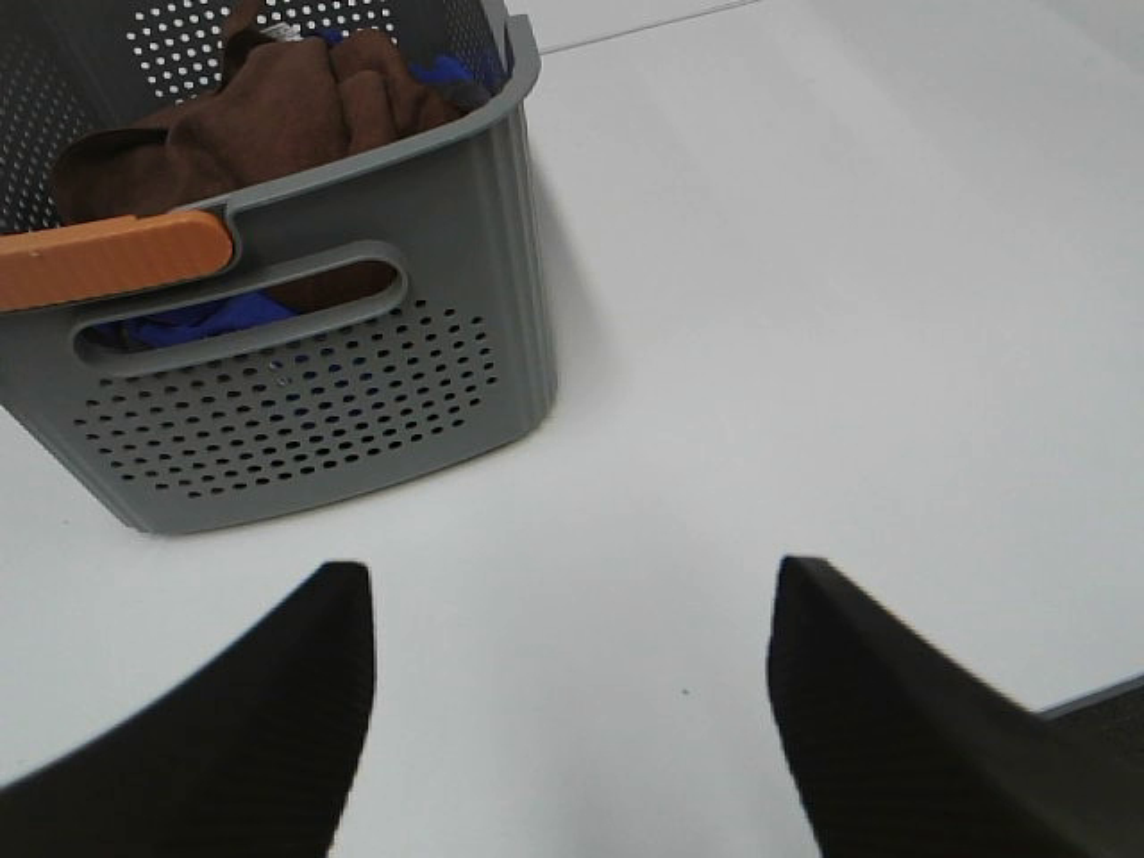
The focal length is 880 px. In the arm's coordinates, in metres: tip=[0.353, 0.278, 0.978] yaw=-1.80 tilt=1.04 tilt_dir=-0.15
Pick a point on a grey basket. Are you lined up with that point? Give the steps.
Grey basket: at (356, 383)
Spot straight below the gripper: below the image
Offset right in the image: about -0.107 m
Offset up in the image: about 0.185 m
Image right, in the arm's axes = (cos(yaw), sin(yaw)) = (cos(-1.80), sin(-1.80)) = (-0.227, -0.974)
Image up, in the arm's axes = (-sin(yaw), cos(yaw)) = (0.974, -0.227)
Move = offset right * image right + offset up * image up = -0.107 * (-0.227, -0.974) + 0.185 * (0.974, -0.227) = (0.204, 0.062) m
Target = tip + move = (0.353, 0.278) + (0.204, 0.062) = (0.557, 0.340) m
Distance to move = sqrt(0.204^2 + 0.062^2) = 0.213 m
Lined up (within 0.02 m)? 0.213 >= 0.02, so no
